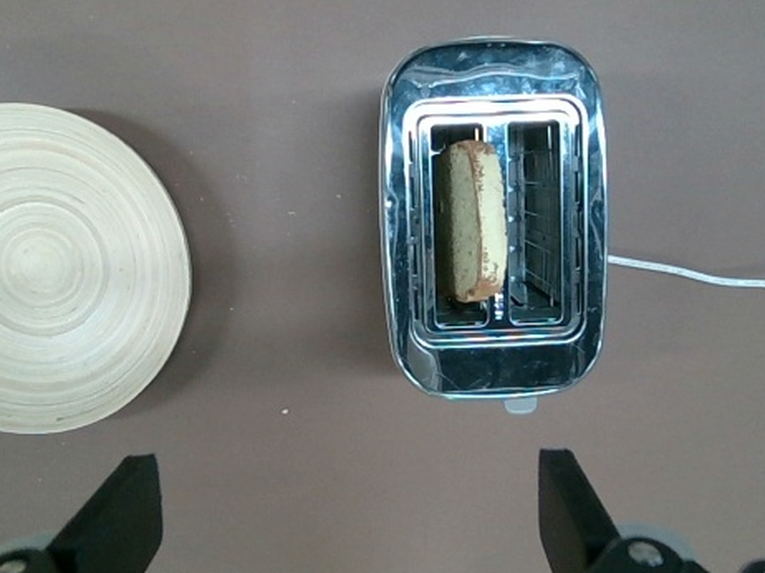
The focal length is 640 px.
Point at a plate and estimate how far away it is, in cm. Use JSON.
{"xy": [22, 264], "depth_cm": 60.2}
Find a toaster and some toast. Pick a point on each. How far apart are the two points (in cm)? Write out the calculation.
Toaster: at (492, 356), depth ≈ 44.2 cm
Toast: at (472, 219), depth ≈ 40.9 cm
Gap across the image ≈ 9.6 cm
Depth gap = 44.2 - 40.9 = 3.3 cm
Total distance = √(gap across the image² + depth gap²) = √(9.6² + 3.3²) = 10.2 cm
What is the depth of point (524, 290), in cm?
53.1
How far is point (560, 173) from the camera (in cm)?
43.9
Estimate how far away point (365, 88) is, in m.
0.602
